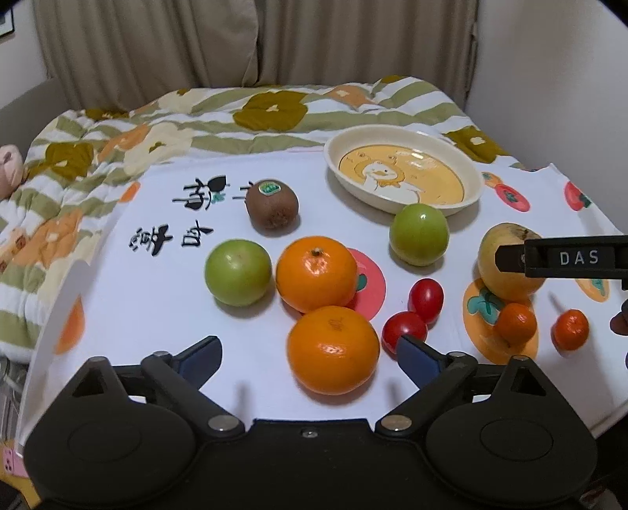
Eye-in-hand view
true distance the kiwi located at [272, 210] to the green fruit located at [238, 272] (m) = 0.085
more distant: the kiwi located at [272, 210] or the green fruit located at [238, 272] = kiwi
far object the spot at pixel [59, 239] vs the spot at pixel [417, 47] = spot at pixel [417, 47]
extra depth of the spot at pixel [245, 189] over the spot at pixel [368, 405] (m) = 0.152
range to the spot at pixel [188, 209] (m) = 0.313
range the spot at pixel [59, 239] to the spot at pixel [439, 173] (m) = 0.868
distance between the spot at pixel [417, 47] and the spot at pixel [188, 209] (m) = 1.396
